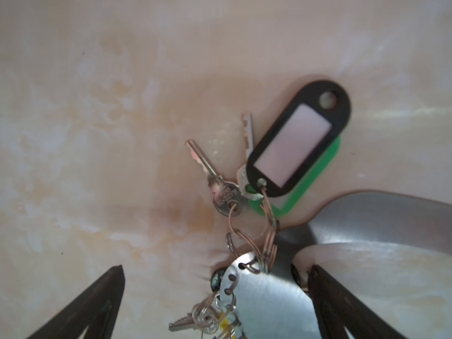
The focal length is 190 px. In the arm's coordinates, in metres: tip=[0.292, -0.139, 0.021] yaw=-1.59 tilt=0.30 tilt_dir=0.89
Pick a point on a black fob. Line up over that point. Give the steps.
Black fob: at (297, 140)
Spot straight below the gripper: (219, 255)
Error right in the picture: about 0.034 m
Error up in the picture: about 0.063 m
Picture right, in the arm's axes = (cos(yaw), sin(yaw)) = (cos(-1.59), sin(-1.59)) = (-0.019, -1.000)
Picture up, in the arm's axes = (-sin(yaw), cos(yaw)) = (1.000, -0.019)
Move = error right * picture right + error up * picture up = 0.034 * (-0.019, -1.000) + 0.063 * (1.000, -0.019) = (0.062, -0.035) m
Target = tip + move = (0.292, -0.139) + (0.062, -0.035) = (0.354, -0.174) m
Distance to move = sqrt(0.062^2 + (-0.035)^2) = 0.071 m
Lined up before moving (within 0.02 m)? 0.071 >= 0.02, so no
